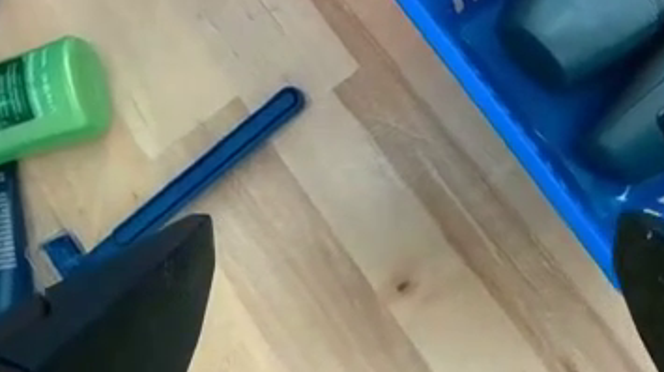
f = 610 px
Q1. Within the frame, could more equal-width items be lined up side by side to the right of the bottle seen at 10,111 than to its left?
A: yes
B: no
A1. A

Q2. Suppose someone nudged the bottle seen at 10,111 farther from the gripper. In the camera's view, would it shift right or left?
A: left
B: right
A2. A

